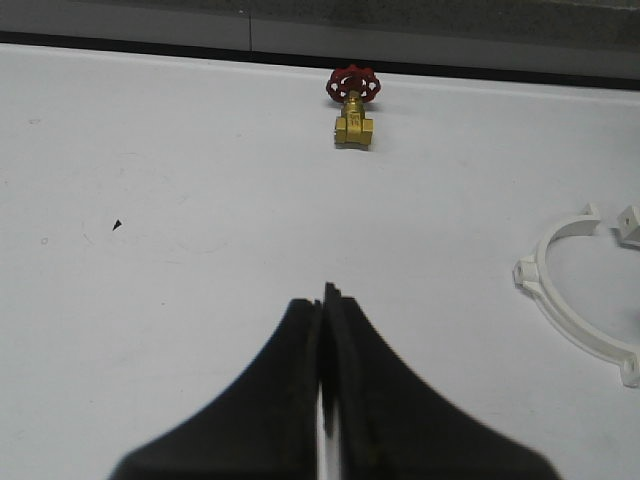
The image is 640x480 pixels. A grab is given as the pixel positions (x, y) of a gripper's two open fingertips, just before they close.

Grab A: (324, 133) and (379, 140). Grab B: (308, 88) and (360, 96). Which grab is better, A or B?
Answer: A

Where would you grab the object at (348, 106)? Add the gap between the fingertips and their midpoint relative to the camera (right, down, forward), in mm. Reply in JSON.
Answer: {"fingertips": [[321, 106], [396, 92]], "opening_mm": 80, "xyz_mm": [38, -115, 475]}

